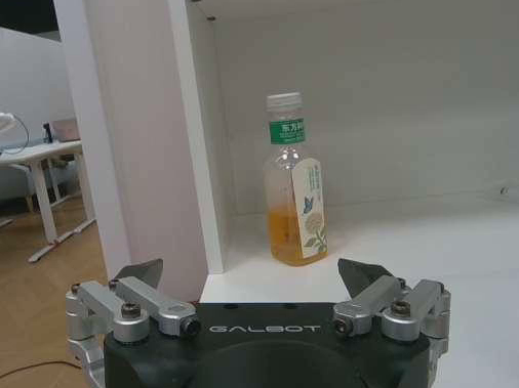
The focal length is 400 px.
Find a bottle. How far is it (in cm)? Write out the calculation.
Pixel: (292, 174)
Opposite edges: (285, 94), (300, 264)
Apparent size = √((300 − 285)² + (264 − 94)²) = 171 px
Actual size ≈ 20.1 cm
Depth = focal length × actual size / apparent size = 400 × 20.1 / 171 = 47.0 cm
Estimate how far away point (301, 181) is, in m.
0.463
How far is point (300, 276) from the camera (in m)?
0.456
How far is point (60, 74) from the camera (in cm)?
577.6
